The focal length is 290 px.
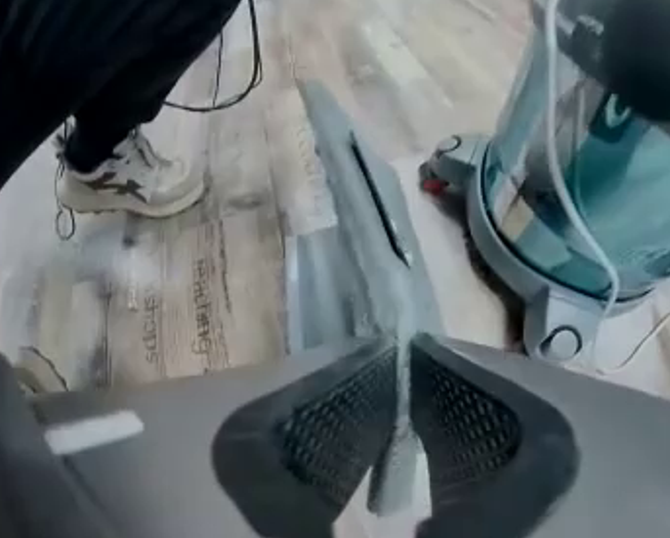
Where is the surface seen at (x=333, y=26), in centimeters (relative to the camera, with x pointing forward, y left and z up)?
(73.3, 4.3, 73.5)

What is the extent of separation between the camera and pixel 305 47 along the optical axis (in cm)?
69.0

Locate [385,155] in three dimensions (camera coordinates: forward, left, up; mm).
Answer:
(506, -88, 204)

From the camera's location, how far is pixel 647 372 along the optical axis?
293 mm

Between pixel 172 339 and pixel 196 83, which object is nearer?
pixel 172 339

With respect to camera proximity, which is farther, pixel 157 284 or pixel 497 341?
pixel 157 284

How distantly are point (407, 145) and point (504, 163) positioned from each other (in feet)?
0.871

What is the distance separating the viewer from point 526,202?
0.257 metres

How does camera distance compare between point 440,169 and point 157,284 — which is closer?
point 440,169

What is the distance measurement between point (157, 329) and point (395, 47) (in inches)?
32.57

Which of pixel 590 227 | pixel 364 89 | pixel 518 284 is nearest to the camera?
pixel 590 227

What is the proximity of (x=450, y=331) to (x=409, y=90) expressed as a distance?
1.705ft

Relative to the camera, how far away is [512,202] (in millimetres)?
276

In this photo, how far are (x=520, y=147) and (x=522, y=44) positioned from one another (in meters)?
0.766

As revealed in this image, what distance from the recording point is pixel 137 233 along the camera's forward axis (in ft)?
1.713

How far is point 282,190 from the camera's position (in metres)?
0.509

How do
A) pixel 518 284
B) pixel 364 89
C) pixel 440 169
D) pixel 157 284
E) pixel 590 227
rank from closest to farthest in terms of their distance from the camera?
pixel 590 227, pixel 518 284, pixel 440 169, pixel 157 284, pixel 364 89

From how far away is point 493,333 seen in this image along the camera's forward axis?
0.369 metres

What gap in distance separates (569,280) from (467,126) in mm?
396

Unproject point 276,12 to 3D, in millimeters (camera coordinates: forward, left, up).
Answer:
(821, 261, 875)

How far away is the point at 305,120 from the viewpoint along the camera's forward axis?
22.46 inches

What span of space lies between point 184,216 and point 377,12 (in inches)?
34.62

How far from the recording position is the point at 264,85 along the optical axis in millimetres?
639
